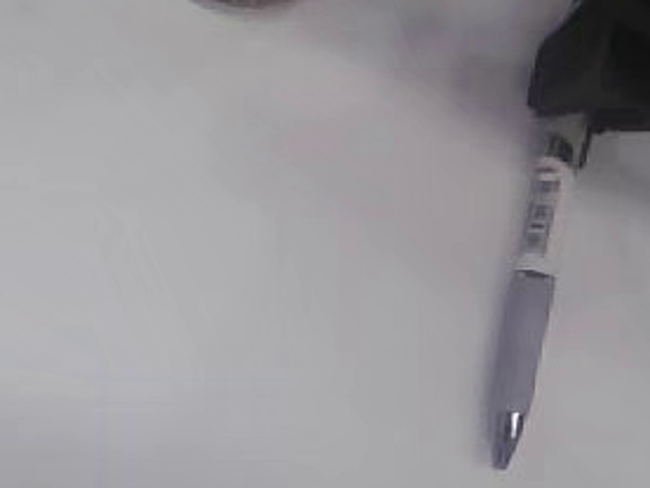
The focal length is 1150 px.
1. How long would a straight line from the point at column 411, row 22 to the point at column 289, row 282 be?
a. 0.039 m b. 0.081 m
b
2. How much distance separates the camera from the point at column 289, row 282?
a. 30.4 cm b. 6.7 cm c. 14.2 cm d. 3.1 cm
a
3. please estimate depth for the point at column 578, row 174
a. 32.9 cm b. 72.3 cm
a
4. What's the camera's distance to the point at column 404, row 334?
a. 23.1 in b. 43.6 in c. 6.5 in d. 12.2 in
d
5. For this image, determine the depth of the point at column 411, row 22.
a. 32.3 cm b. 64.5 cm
a
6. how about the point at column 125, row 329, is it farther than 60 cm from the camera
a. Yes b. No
b
